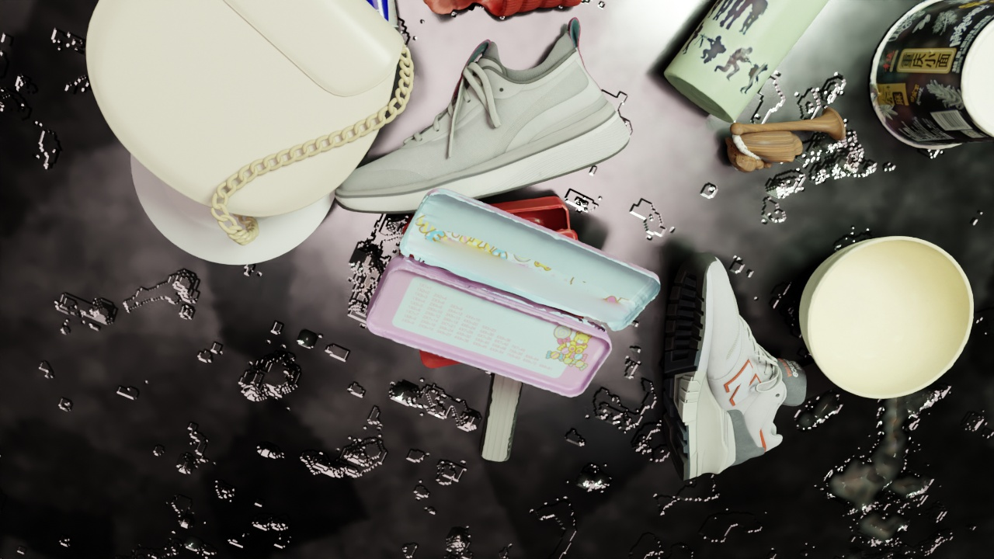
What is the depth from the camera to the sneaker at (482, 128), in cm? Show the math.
Edges: (335, 200), (623, 118)
True span parallel to the image plane ≈ 26.0 cm
Span in pixels = sqrt((623 - 335)^2 + (200 - 118)^2) = 299 px
Focal length ≈ 710 px
Depth = focal length * true span / span in pixels = 710 * 26.0 / 299 = 61.7 cm
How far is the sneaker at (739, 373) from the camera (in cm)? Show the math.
Edges: (704, 253), (704, 474)
True span parallel to the image plane ≈ 21.5 cm
Span in pixels = 474 - 253 = 221 px
Depth = focal length * true span / span in pixels = 710 * 21.5 / 221 = 69.1 cm
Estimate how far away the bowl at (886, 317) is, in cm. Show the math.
Edges: (798, 316), (973, 316)
True span parallel to the image plane ≈ 16.6 cm
Span in pixels = 973 - 798 = 175 px
Depth = focal length * true span / span in pixels = 710 * 16.6 / 175 = 67.3 cm
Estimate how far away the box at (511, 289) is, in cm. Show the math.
Edges: (404, 232), (632, 323)
True span parallel to the image plane ≈ 20.4 cm
Span in pixels = sqrt((632 - 404)^2 + (323 - 232)^2) = 245 px
Depth = focal length * true span / span in pixels = 710 * 20.4 / 245 = 59.1 cm
